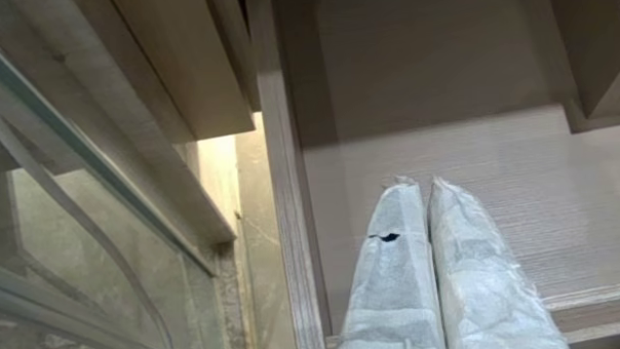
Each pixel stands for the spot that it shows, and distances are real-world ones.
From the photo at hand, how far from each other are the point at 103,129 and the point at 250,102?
173mm

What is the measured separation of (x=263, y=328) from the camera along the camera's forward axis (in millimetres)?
711

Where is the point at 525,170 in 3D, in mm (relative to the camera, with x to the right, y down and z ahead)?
(171, -3, 512)

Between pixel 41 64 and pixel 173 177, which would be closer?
pixel 41 64

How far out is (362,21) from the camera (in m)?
0.564

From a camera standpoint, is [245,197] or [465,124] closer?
[465,124]

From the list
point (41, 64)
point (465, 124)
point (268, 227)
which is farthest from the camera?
point (268, 227)

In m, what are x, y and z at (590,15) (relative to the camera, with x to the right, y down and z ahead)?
(0.210, -0.118, 0.487)

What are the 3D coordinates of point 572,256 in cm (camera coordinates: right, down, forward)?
(20.0, 6.2, 48.3)

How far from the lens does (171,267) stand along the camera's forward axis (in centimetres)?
55.7

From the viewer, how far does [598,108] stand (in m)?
0.508

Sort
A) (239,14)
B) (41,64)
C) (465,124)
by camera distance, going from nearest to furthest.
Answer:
(41,64) → (239,14) → (465,124)

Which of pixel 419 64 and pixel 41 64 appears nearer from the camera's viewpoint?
pixel 41 64

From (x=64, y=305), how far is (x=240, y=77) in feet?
0.856

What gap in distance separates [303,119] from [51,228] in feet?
0.814

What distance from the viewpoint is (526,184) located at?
507 millimetres

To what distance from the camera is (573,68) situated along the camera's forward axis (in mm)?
528

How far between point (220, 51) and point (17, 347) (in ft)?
1.261

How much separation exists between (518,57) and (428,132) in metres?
0.103

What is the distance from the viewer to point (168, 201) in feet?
1.818

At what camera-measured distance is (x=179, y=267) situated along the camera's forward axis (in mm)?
585

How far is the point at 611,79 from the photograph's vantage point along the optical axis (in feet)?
1.543

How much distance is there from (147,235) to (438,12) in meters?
0.298
